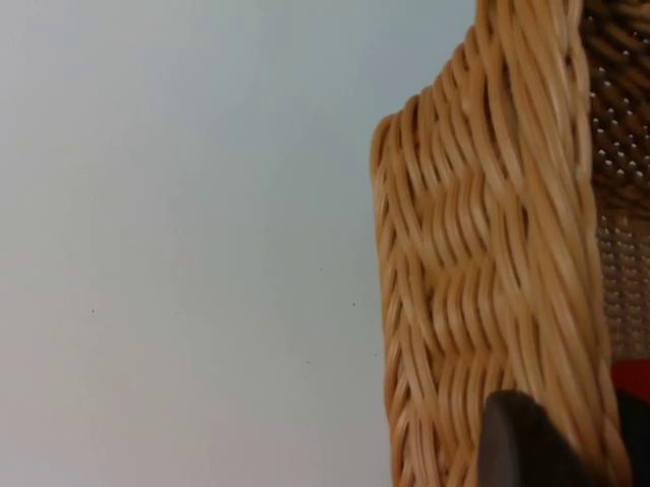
Camera distance of the spot at pixel <371, 374>? Reply in plain English.
In camera coordinates, the spot at pixel <371, 374> has a depth of 32.5 cm.
Which one is farther, camera-wise: the spot at pixel <85, 52> or the spot at pixel <465, 51>? Reply in plain English.
Depth comparison of the spot at pixel <85, 52> and the spot at pixel <465, 51>: the farther is the spot at pixel <85, 52>.
Give the range difference of the spot at pixel <156, 293> relative to the spot at pixel <523, 191>. Reply in plain English.
Taking the spot at pixel <523, 191> as the reference, the spot at pixel <156, 293> is farther away by 15.9 cm.
How much distance separates the camera from the spot at pixel <149, 277>? Reply in plain English.
By my estimate, the spot at pixel <149, 277> is 28.4 cm from the camera.
